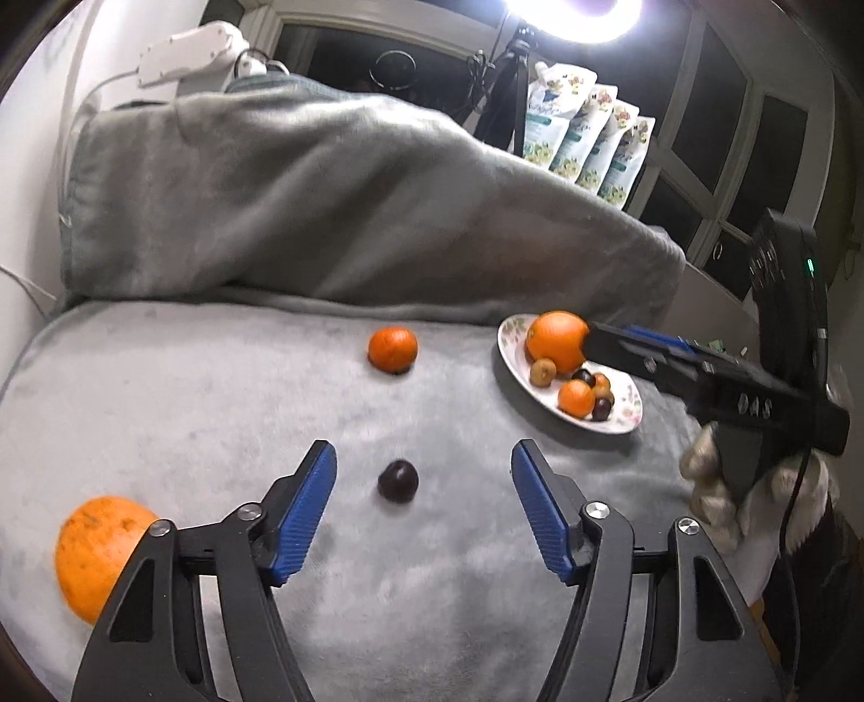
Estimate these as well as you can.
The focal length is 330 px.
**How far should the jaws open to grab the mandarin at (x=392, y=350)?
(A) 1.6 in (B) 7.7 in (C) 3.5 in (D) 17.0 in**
A

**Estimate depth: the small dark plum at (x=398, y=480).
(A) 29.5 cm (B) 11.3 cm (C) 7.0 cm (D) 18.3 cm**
D

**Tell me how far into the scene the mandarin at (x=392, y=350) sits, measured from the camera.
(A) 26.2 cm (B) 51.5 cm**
A

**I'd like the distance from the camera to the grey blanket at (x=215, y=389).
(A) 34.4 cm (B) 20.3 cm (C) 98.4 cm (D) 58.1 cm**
B

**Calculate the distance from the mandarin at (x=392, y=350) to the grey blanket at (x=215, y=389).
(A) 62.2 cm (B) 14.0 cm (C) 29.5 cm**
B

